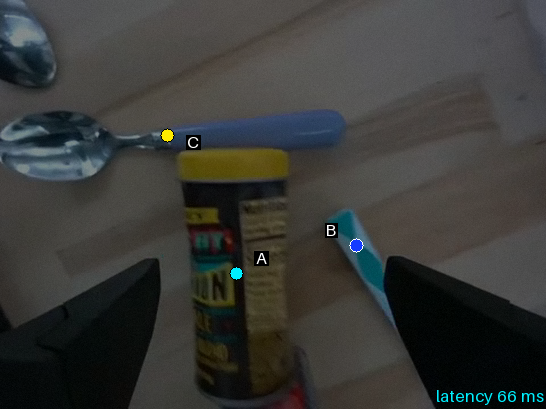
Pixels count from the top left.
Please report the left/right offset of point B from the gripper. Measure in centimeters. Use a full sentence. The TCP must translate sideways to align with point B, by 4.9 centimetres right.
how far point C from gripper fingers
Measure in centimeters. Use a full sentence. From the end effector fingertips to point C it is 10.6 centimetres.
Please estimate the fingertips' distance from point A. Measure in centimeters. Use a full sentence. The separation between the fingertips and point A measures 4.3 centimetres.
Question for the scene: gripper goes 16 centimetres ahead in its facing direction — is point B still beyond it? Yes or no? No
